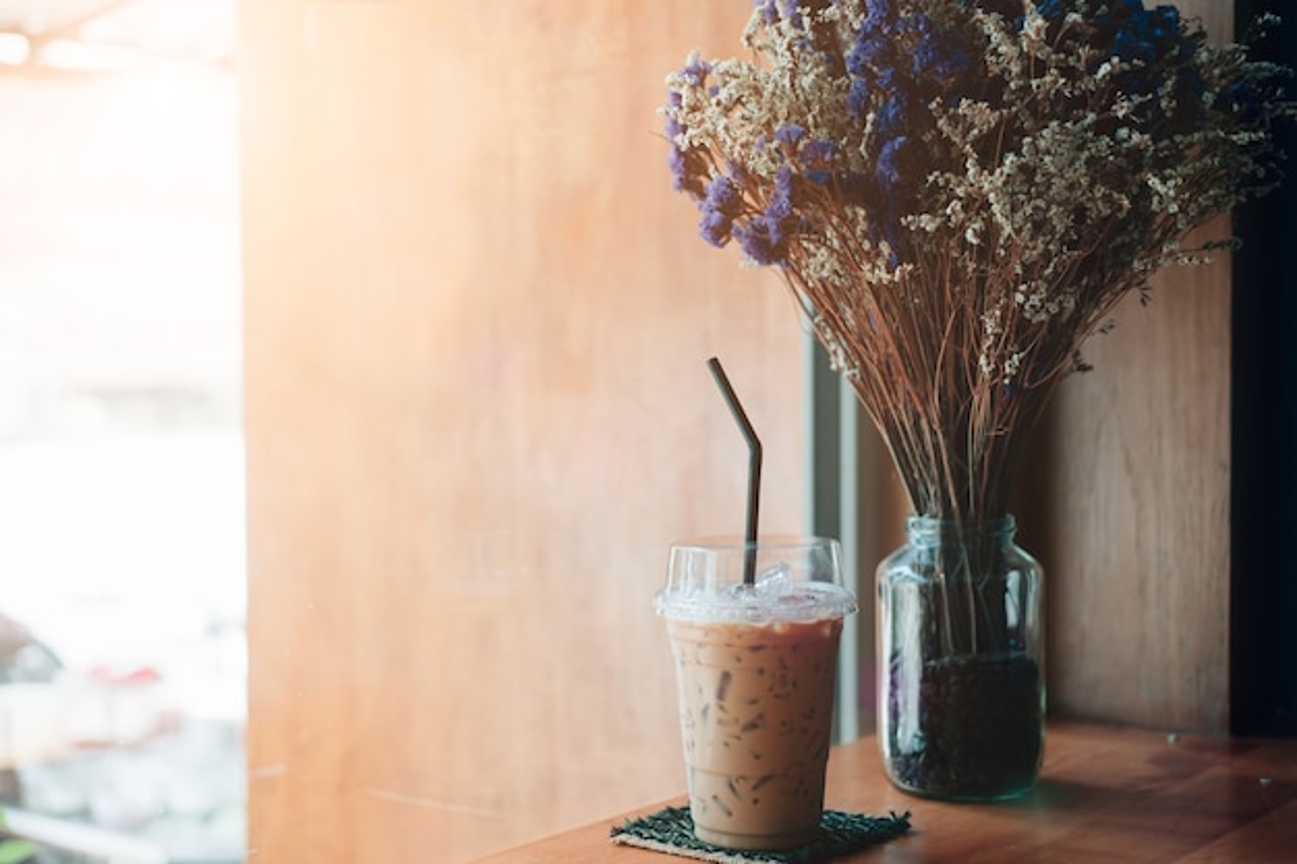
ok so the clear plastic cup lid or the glass jar neck, which is the big one clear plastic cup lid
How long is the glass jar vase please? Answer in m. Leave out the unit. 0.15
Planning a pinch grasp on the glass jar vase: how wide is it? Answer in m. Leave out the unit. 0.09
What does the plastic cup measure lengthwise? Answer in m. Leave out the unit. 0.15
In this picture, how far from the camera is the glass jar neck? Answer in m. Leave out the unit. 1.40
